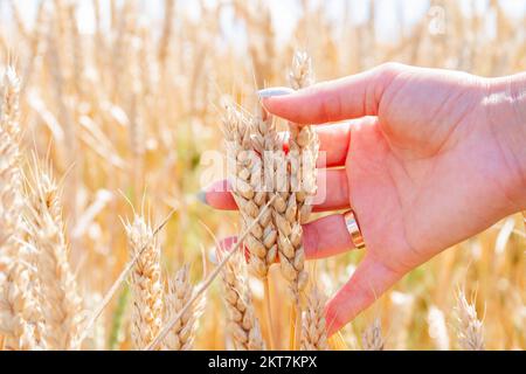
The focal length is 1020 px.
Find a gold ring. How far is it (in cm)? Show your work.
Pixel: (353, 229)
Endpoints: (347, 212), (360, 248)
Size in the image = √((360 − 347)² + (248 − 212)²) = 38 px
Physical size ≈ 2.0 cm
Depth = focal length × physical size ÷ size in the image = 1020 × 2.0 ÷ 38 = 53.7 cm
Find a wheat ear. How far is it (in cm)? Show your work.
Pixel: (295, 191)
Endpoints: (297, 314), (302, 55)
Size in the image = √((302 − 297)² + (314 − 55)²) = 259 px
Physical size ≈ 11.3 cm
Depth = focal length × physical size ÷ size in the image = 1020 × 11.3 ÷ 259 = 44.5 cm
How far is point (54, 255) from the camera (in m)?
0.360
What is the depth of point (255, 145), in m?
0.444
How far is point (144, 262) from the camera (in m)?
0.411
